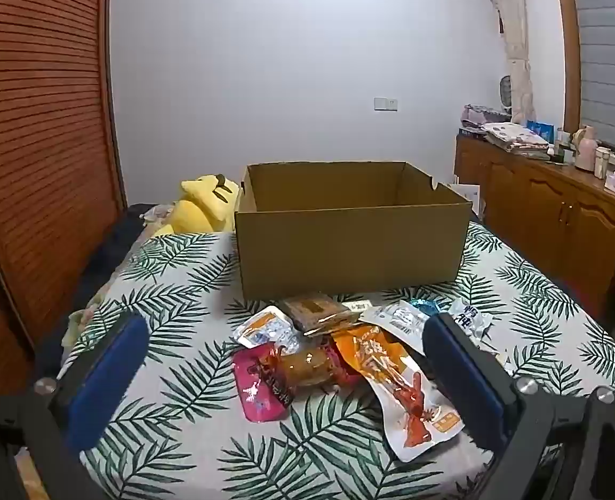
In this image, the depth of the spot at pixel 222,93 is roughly 1911 mm.
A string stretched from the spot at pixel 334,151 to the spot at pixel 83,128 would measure 1661 mm.
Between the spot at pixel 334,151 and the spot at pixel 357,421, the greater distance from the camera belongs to the spot at pixel 334,151.
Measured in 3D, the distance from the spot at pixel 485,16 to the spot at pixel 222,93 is 2125 mm.
